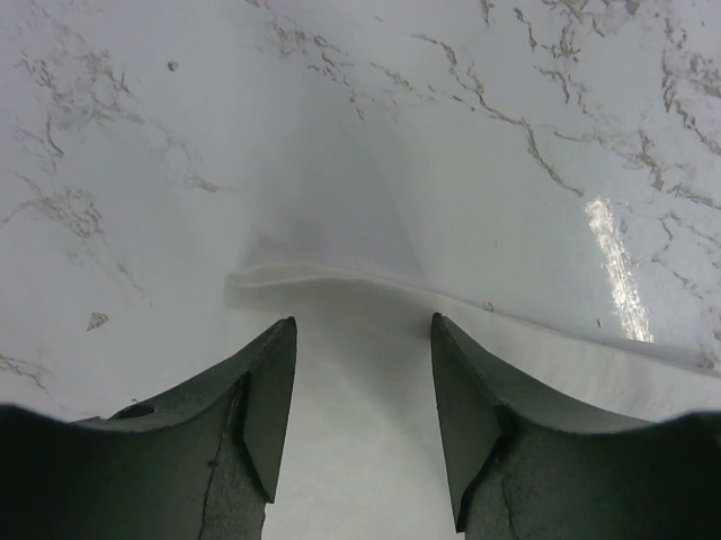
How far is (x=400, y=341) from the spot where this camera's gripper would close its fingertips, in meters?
0.019

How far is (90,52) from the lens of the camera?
148 mm

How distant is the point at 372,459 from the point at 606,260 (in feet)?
0.374

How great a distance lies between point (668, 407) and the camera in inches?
5.96

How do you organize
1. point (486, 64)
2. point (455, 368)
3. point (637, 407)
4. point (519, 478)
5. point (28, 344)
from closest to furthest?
point (519, 478) < point (455, 368) < point (486, 64) < point (637, 407) < point (28, 344)

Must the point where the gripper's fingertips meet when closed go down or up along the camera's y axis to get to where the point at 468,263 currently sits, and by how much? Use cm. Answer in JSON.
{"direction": "up", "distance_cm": 2.1}

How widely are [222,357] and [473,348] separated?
0.337ft

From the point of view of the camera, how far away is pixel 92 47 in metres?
0.147

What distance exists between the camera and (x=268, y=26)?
0.450 feet

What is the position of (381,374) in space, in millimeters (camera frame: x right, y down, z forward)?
(5, 38, 165)

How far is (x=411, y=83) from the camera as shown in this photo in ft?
0.446

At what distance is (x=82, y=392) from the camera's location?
18.8 centimetres

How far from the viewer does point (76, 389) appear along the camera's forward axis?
18.9 cm

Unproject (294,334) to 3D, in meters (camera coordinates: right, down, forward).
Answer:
(-0.024, 0.021, 0.145)

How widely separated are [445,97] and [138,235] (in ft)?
0.394

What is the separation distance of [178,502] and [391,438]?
0.394 feet

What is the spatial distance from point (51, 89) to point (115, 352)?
101mm

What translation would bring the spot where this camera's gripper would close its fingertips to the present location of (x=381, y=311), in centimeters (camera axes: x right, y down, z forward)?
(0.7, -0.5, 0.9)

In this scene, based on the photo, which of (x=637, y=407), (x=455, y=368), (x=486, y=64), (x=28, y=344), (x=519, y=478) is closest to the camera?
(x=519, y=478)

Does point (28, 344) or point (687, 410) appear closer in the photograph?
point (687, 410)

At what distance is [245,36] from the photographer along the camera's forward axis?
0.139m

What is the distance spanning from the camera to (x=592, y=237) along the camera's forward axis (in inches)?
5.53

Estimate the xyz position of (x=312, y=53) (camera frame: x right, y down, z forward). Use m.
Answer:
(-0.017, -0.068, 0.137)

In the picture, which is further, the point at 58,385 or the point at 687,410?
the point at 58,385

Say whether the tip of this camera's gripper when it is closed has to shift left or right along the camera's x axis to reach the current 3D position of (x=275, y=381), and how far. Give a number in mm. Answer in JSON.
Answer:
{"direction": "left", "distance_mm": 22}

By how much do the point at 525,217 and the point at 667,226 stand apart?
43 millimetres

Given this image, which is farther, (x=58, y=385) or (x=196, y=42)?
(x=58, y=385)
